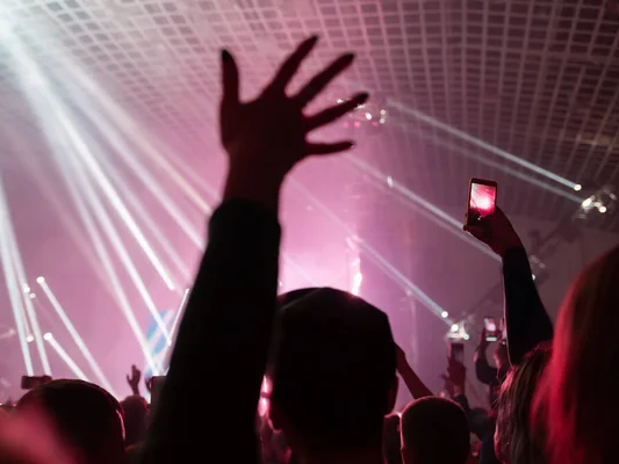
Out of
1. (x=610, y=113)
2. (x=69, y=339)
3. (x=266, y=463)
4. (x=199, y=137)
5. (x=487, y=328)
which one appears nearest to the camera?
(x=266, y=463)

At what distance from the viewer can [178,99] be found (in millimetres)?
9279

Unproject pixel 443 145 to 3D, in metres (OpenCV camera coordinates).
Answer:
(2.26, -1.47, 10.20)

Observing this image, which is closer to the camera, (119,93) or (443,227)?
(119,93)

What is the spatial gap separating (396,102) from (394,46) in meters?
1.51

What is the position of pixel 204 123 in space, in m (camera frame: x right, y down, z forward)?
(-1.77, -1.84, 10.16)

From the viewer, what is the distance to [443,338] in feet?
45.2

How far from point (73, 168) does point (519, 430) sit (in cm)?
1222

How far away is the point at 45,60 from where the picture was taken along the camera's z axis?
8.31m

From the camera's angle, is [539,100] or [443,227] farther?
[443,227]

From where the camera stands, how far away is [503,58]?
23.9 ft

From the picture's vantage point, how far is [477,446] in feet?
14.6

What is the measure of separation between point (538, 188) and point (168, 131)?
23.0ft

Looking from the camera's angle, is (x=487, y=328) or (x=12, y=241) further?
(x=12, y=241)

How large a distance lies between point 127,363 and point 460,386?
1172cm

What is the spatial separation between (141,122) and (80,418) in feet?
29.9

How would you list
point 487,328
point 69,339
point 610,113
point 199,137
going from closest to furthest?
1. point 487,328
2. point 610,113
3. point 199,137
4. point 69,339

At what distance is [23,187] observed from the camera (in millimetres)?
12464

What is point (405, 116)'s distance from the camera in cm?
924

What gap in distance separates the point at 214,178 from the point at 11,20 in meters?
6.01

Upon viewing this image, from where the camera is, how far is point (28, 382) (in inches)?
151

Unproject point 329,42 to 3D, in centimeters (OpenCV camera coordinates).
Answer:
(24, -228, 722)

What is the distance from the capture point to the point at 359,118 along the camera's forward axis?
30.7 ft
